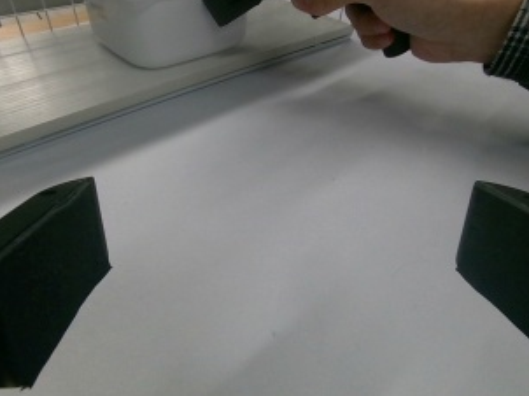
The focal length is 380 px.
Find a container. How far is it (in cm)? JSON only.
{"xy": [158, 28], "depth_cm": 28.0}
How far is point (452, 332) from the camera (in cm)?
17.2
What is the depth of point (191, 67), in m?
0.31
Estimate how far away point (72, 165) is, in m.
0.24
